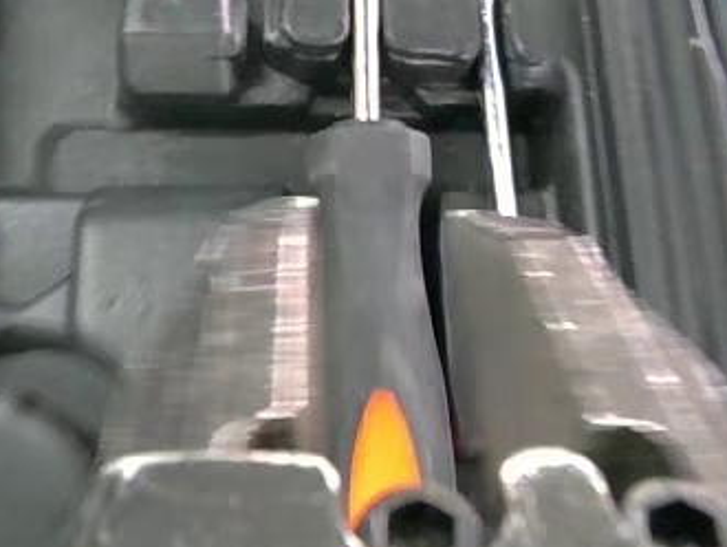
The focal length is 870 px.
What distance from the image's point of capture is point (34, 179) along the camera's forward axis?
148 millimetres

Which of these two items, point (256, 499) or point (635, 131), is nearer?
point (256, 499)

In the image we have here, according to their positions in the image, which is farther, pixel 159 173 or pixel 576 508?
pixel 159 173

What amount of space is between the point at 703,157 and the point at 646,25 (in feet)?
0.079

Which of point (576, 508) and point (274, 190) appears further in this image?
point (274, 190)

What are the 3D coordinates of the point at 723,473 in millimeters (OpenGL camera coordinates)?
(27, -15, -69)

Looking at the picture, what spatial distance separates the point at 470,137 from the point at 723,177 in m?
0.042

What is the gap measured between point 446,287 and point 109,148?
0.070 m

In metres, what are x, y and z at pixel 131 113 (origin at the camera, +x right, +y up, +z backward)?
(-0.041, 0.028, -0.149)

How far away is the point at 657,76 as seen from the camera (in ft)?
0.457

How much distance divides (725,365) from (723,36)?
54mm

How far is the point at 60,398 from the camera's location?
133mm

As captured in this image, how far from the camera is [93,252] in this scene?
0.133m

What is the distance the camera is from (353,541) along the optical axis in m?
0.058

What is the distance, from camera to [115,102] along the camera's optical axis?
152mm

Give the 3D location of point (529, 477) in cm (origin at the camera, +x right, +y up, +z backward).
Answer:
(1.1, -1.4, -6.2)

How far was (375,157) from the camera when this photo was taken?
11.7 cm

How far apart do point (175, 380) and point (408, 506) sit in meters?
0.021

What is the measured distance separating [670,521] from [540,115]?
0.094 metres

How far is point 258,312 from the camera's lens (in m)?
0.077

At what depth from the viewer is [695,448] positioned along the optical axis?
68mm
